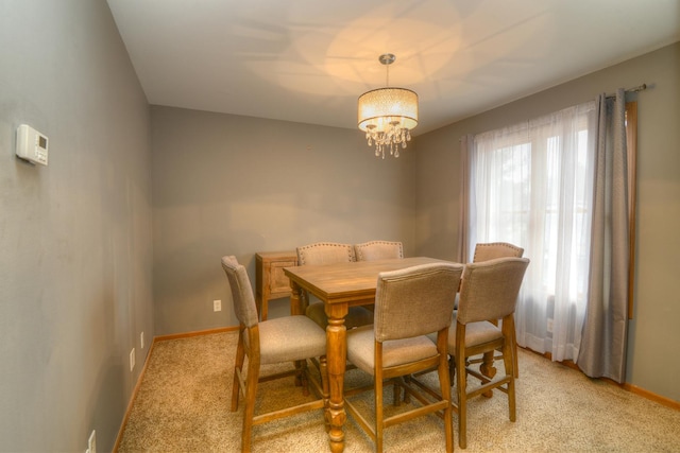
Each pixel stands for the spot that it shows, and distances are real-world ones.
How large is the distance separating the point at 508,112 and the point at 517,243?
1307mm

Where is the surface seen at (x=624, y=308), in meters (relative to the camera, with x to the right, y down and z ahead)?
(2.04, 0.59, 2.28)

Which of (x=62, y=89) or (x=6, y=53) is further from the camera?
(x=62, y=89)

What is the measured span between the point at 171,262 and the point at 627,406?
3912mm

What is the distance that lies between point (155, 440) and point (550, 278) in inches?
126

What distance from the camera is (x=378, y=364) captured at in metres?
1.55

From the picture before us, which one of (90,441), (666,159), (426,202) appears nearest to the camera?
(90,441)

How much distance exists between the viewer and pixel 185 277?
3328 mm

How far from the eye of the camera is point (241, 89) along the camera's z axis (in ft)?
9.29

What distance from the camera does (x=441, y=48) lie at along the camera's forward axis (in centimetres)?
214

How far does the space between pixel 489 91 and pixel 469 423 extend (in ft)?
8.84

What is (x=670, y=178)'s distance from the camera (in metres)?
2.10

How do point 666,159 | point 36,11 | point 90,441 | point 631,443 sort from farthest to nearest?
1. point 666,159
2. point 631,443
3. point 90,441
4. point 36,11

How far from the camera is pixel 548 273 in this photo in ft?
9.36

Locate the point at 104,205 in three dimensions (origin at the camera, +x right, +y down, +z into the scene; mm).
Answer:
(-1185, -107, 1599)

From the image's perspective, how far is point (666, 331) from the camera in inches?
83.7

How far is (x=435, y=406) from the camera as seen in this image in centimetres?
165

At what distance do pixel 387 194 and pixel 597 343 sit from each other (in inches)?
107

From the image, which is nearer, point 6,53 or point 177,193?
point 6,53

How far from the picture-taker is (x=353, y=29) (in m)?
1.92

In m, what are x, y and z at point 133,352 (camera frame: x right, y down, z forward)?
(-1.44, 0.88, 2.21)

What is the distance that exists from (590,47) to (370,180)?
8.39 ft

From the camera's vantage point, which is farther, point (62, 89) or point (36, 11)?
point (62, 89)
